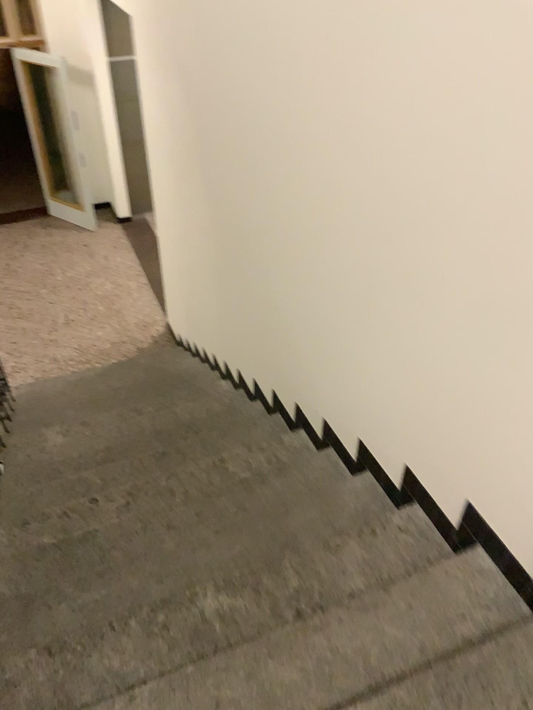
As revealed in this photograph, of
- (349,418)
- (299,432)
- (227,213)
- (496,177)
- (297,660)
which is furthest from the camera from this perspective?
(227,213)

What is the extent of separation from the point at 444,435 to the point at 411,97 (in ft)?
3.35

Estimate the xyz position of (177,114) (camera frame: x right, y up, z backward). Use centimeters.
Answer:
(-56, 150, -381)

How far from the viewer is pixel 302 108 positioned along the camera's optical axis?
224 cm

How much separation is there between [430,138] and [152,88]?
3.18 metres

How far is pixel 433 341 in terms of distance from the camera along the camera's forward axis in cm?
183

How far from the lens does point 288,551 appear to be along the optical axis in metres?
2.06

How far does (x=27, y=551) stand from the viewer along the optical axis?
2.41 m

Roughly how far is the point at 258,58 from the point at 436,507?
1.93 m

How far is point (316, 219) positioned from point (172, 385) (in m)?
2.37

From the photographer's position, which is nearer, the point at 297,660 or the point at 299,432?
the point at 297,660

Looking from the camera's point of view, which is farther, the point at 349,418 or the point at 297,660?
the point at 349,418

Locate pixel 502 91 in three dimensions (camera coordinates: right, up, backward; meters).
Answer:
(0.54, 0.58, -1.34)

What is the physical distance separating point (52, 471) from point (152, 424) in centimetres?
67

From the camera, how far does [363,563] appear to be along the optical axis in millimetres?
1939

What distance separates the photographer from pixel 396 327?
6.56ft

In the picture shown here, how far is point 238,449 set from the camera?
305 centimetres

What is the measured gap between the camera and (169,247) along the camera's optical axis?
4.98 meters

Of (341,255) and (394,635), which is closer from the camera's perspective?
(394,635)

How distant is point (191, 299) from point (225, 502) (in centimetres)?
241

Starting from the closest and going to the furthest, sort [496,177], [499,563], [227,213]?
[496,177]
[499,563]
[227,213]

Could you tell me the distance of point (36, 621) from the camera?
196cm

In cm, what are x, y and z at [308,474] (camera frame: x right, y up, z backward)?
(19, -57, -264)
